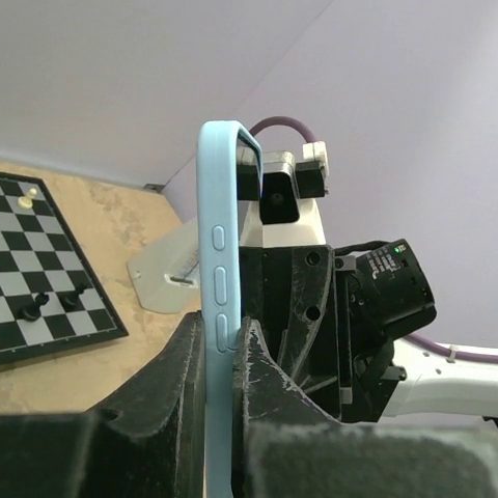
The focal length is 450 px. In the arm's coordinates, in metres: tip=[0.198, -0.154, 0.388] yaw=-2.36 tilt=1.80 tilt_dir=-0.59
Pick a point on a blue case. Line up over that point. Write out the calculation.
Blue case: pixel (220, 135)
Spot straight below the gripper: below the image
Offset right in the image ≈ -0.040 m
Offset up in the image ≈ 0.010 m
Image right, in the arm's axes = (cos(yaw), sin(yaw)) = (cos(-2.36), sin(-2.36)) = (-0.710, -0.704)
Image up, in the arm's axes = (-sin(yaw), cos(yaw)) = (0.704, -0.710)
Move = offset right × image right + offset up × image up = -0.040 × (-0.710, -0.704) + 0.010 × (0.704, -0.710) = (0.035, 0.021) m
Target = tip + move = (0.198, -0.154) + (0.035, 0.021) = (0.233, -0.133) m
Length of the move = √(0.035² + 0.021²) = 0.041 m
Already lined up (within 0.02 m)? 0.041 ≥ 0.02, so no
